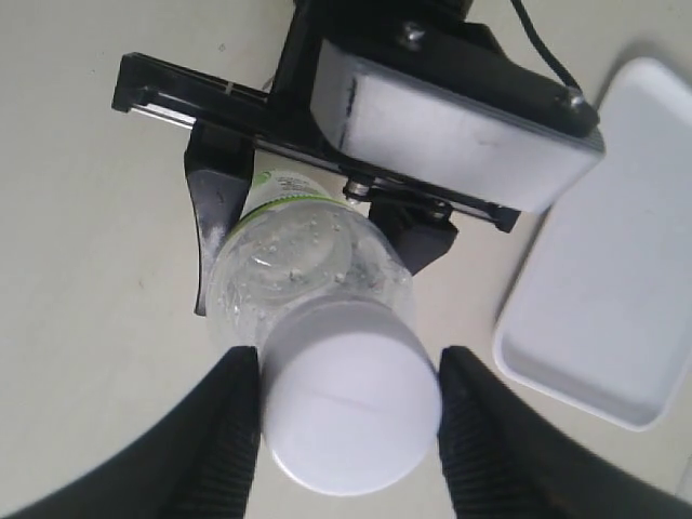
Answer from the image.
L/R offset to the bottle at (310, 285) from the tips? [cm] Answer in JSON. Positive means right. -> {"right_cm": -1.0}
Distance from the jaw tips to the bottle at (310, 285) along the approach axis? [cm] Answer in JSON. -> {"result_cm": 3.1}
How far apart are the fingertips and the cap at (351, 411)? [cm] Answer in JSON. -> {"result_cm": 1.4}
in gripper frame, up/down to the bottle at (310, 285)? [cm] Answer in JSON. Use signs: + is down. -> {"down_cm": -1.1}
